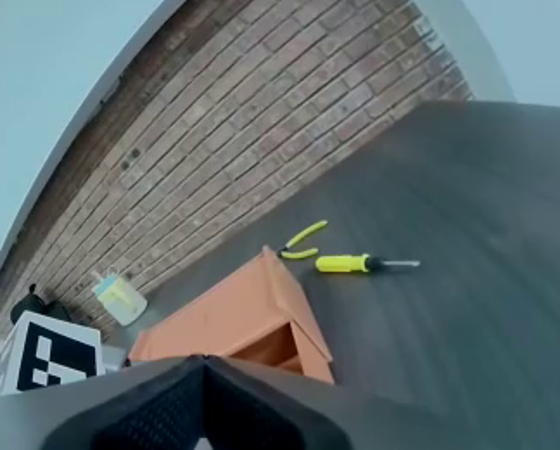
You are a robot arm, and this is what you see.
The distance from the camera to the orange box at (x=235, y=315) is 269 mm.
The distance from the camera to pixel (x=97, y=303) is 1135 mm.
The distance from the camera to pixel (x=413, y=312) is 231 mm.
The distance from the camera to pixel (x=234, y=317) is 270 mm.
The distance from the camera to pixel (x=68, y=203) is 919 mm.
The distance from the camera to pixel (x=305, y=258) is 428 mm.
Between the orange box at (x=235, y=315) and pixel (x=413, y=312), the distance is 173 mm.
